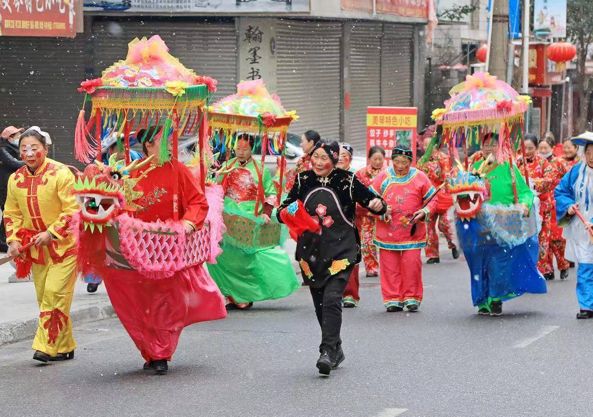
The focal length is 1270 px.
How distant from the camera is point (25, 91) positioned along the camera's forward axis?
2766 cm

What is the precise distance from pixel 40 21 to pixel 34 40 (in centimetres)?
554

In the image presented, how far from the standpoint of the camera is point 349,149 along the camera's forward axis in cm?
1290

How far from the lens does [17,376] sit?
8570mm

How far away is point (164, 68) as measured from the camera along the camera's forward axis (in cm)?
870

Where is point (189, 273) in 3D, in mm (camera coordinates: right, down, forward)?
(-736, 451, 8760)

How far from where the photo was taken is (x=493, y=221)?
11284 mm

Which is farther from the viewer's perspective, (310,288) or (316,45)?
(316,45)

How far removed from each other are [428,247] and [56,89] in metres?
13.1

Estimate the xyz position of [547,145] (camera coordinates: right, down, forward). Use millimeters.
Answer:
(3032, -756, 15187)

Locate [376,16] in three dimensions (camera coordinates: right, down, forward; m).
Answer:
(1.88, -4.52, 29.60)

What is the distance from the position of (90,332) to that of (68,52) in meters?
17.6

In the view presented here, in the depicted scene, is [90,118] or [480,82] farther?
[480,82]

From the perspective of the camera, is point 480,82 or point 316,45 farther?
point 316,45

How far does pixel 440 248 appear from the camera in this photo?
759 inches

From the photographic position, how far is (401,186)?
39.0 feet

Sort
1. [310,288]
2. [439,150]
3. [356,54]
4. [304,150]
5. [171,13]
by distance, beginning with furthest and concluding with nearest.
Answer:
[356,54]
[171,13]
[439,150]
[304,150]
[310,288]

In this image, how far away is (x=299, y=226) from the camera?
8.77 metres

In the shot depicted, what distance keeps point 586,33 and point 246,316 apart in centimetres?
2594

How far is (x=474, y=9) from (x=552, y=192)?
60.8 ft

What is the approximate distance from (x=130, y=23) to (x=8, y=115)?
3.37 metres

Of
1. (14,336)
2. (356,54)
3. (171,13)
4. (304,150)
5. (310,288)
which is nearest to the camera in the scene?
(310,288)

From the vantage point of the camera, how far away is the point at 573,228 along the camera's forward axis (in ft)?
37.3
